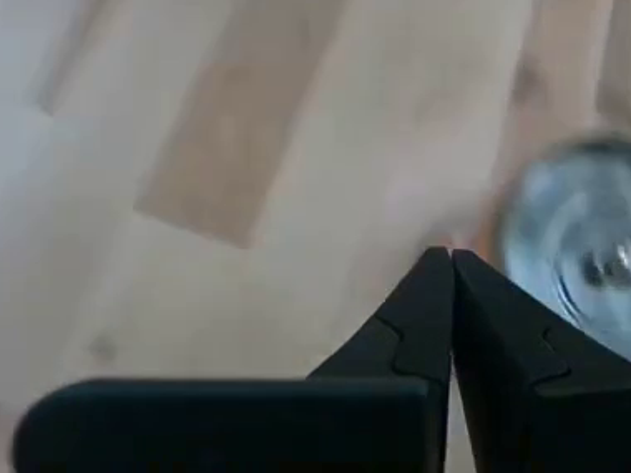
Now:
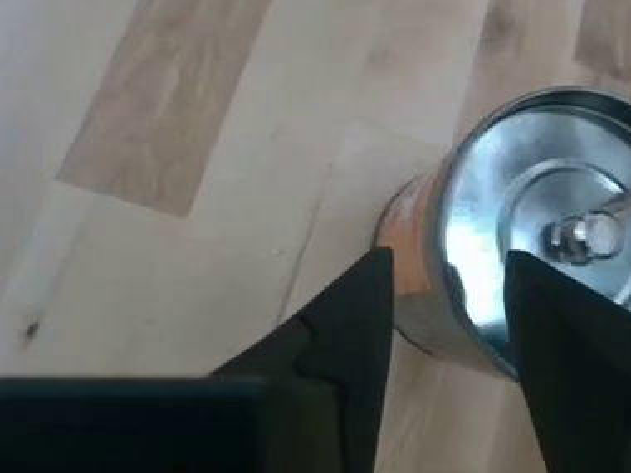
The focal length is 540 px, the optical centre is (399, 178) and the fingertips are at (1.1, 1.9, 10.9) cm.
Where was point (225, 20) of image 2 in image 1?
[281, 76]
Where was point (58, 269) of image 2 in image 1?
[132, 293]
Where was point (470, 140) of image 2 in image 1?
[525, 177]
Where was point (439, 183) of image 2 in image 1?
[494, 216]
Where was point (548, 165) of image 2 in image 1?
[589, 201]
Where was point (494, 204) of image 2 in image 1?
[541, 235]
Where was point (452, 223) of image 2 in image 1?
[510, 250]
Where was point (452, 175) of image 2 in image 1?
[508, 209]
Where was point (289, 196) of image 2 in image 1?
[340, 231]
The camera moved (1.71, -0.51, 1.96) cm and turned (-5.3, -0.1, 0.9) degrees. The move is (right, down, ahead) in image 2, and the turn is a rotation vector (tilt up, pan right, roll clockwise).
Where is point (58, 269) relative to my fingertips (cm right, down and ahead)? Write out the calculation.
Same point in image 1: (132, 293)
Lens distortion: small
Without the rotation = (132, 293) rotated by (5.3, 0.1, -0.9) degrees = (139, 246)
Parallax in x = 139 - 58 = 81 px
Pixels from centre = 139 - 399 = -260 px
Depth = (focal length * move right - pixels from centre * move ahead) / parallax = (540 * 1.71 - (-260) * 1.96) / 81 = (923.4 - (-509.6)) / 81 = 1433 / 81 = 17.7 cm
Right of the camera = (x - centre x) * depth / focal length = (58 - 399) * 17.7 / 540 = -11.2 cm
Down from the camera = (y - centre y) * depth / focal length = (269 - 178) * 17.7 / 540 = 3.0 cm
Offset = (right, down, depth) - fingertips = (-11.2, 3.0, 17.7) - (1.1, 1.9, 10.9) = (-12.3, 1.1, 6.8) cm
Between the fingers? no
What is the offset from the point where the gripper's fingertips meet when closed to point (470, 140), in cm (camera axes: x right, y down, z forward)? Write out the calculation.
Same point in image 1: (525, 177)
Lens distortion: small
Without the rotation = (525, 177) rotated by (5.3, 0.1, -0.9) degrees = (526, 125)
Parallax in x = 526 - 470 = 56 px
Pixels from centre = 526 - 399 = 127 px
Depth = (focal length * move right - pixels from centre * move ahead) / parallax = (540 * 1.71 - 127 * 1.96) / 56 = (923.4 - 248.92) / 56 = 674.48 / 56 = 12.0 cm
Right of the camera = (x - centre x) * depth / focal length = (470 - 399) * 12.0 / 540 = 1.6 cm
Down from the camera = (y - centre y) * depth / focal length = (140 - 178) * 12.0 / 540 = -0.8 cm
Offset = (right, down, depth) - fingertips = (1.6, -0.8, 12.0) - (1.1, 1.9, 10.9) = (0.5, -2.7, 1.1) cm
Between the fingers? no
